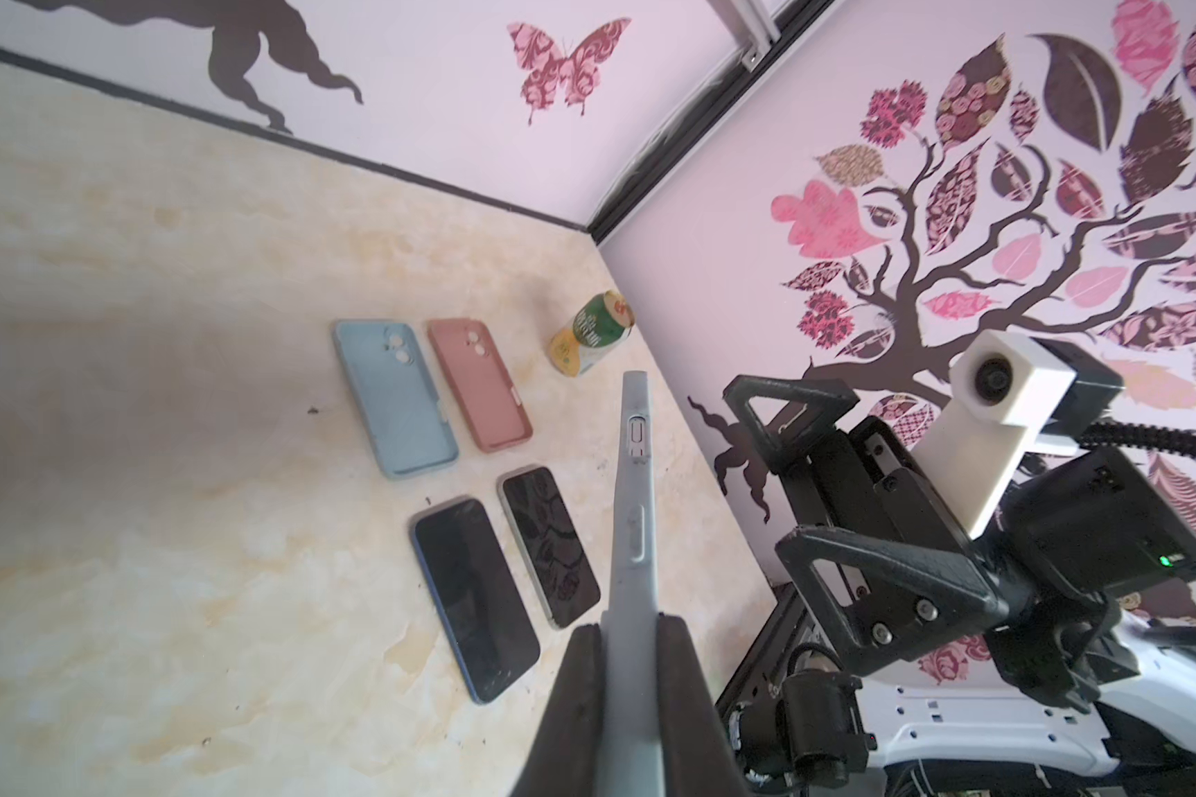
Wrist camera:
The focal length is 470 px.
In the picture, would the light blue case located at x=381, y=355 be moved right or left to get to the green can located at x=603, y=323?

right

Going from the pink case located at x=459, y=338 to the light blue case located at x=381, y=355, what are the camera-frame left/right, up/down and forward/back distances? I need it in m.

0.047 to the left, 0.024 down, 0.084 back

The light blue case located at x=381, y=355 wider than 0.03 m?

yes

